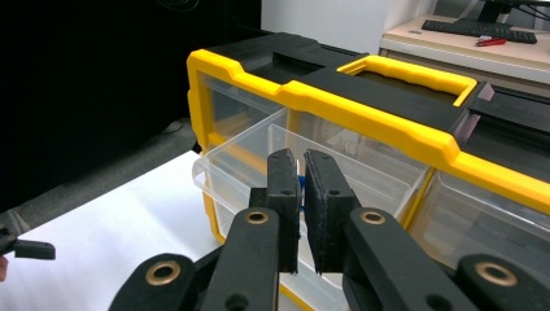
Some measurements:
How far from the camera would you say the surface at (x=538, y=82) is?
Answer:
101.8 cm
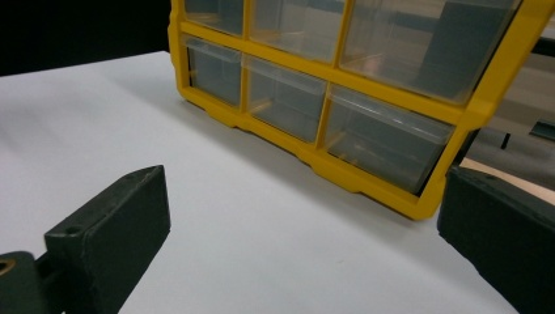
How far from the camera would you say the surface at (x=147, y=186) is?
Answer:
7.9 cm
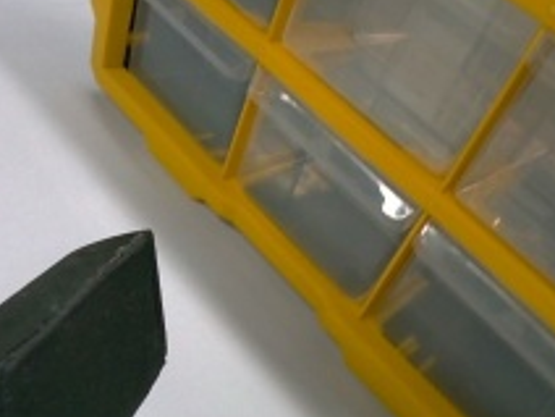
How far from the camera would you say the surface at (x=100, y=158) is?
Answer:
37.7 cm
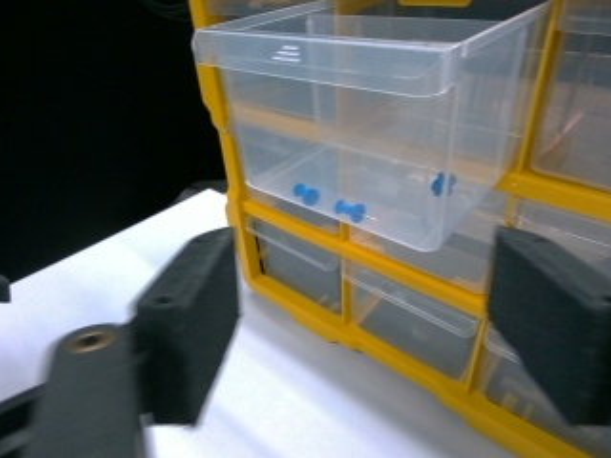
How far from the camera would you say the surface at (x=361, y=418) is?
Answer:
33.3 cm
